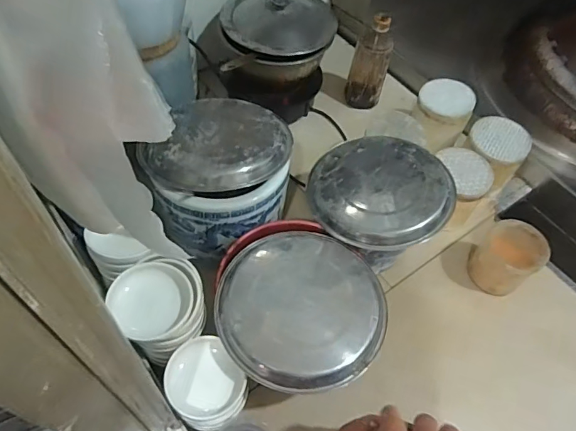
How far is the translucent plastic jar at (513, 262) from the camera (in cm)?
69.1
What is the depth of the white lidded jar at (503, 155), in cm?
78.4
